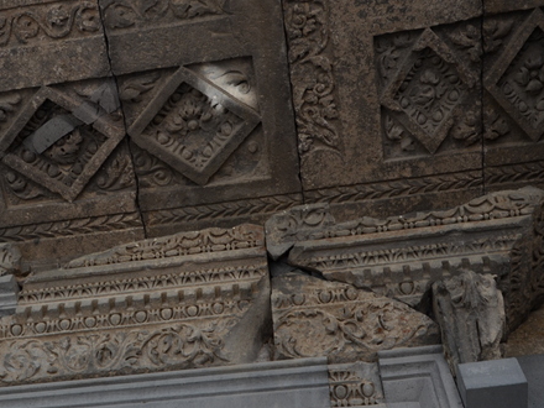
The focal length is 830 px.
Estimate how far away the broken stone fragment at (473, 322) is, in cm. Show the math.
Endpoints: (454, 274), (454, 373)
True span ≈ 34.7 cm
Span in the image = 373 − 274 = 99 px
Depth = focal length × true span ÷ span in the image = 830 × 34.7 ÷ 99 = 290.9 cm
